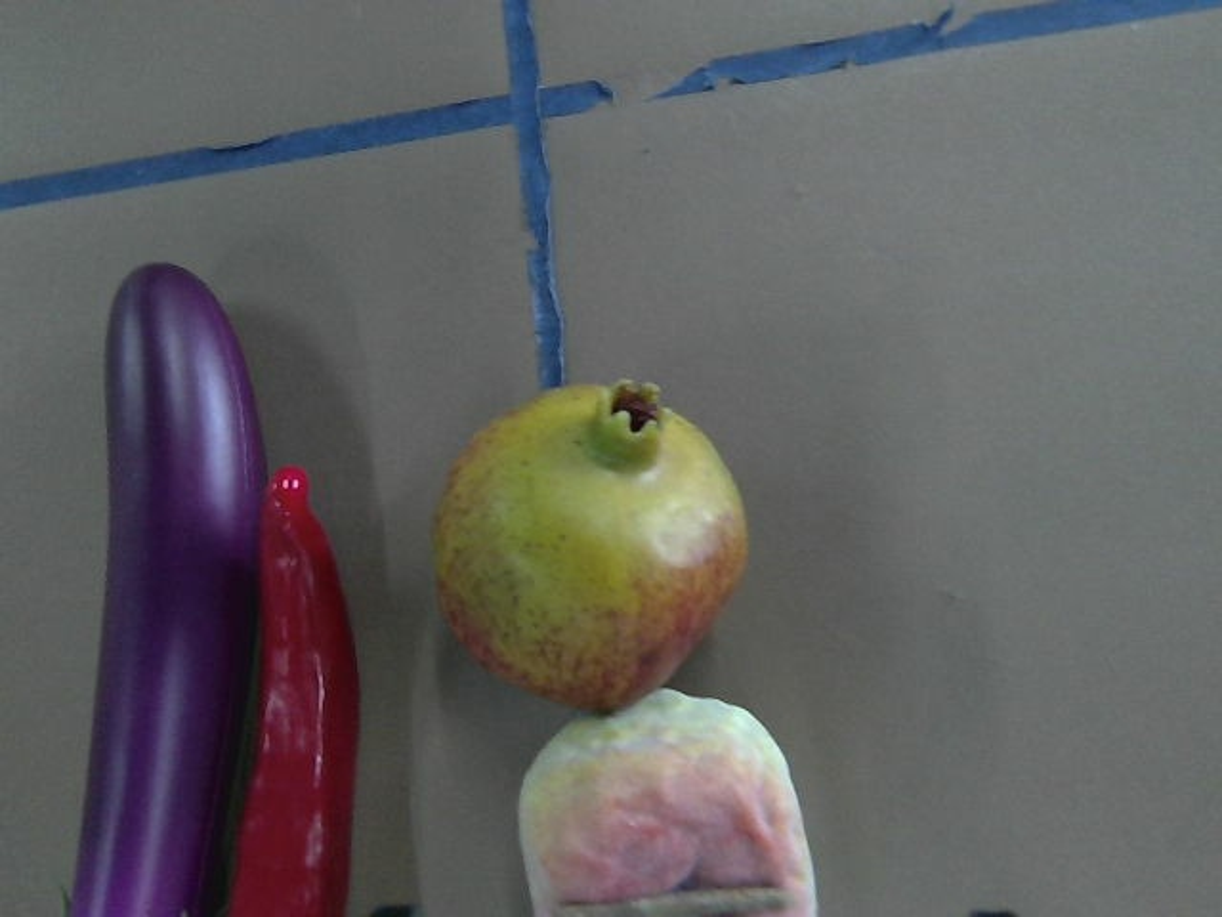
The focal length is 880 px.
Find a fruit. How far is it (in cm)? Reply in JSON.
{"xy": [592, 526], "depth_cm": 19.2}
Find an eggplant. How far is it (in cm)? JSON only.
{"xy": [184, 440], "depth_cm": 24.8}
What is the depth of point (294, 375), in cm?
28.5
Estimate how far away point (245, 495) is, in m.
0.259
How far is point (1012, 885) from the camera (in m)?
0.242
